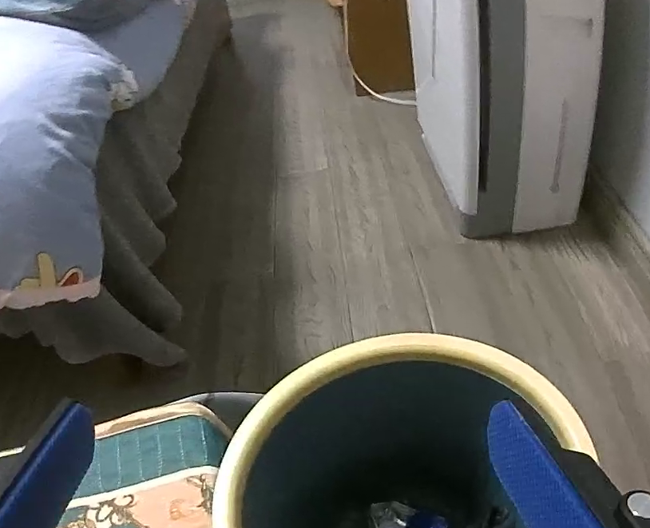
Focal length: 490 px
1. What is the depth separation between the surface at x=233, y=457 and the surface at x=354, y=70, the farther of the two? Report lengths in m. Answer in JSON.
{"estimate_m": 0.961}
